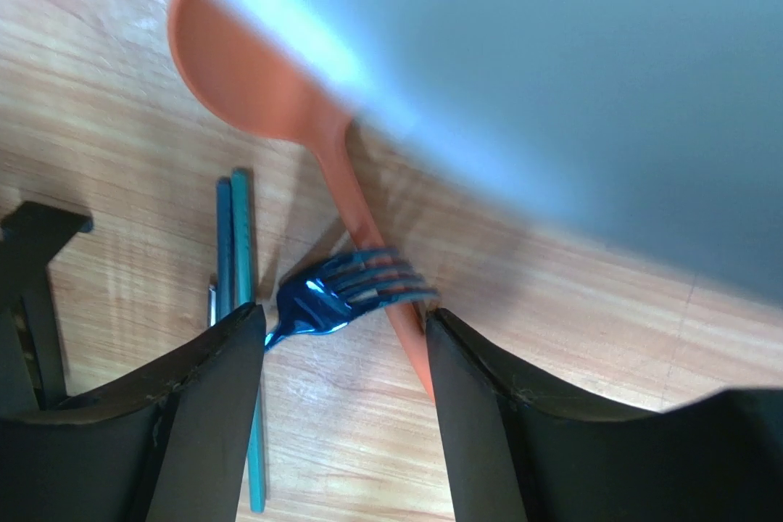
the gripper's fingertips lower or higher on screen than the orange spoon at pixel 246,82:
Lower.
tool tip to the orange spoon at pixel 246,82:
0.08 m.
